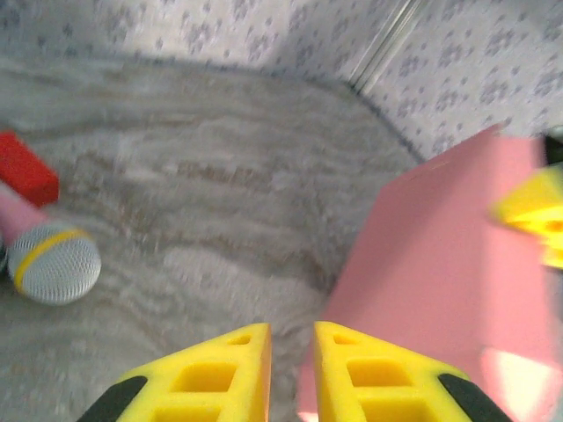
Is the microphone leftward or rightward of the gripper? left
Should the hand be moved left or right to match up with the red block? left
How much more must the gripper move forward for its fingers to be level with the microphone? approx. 4.4 inches
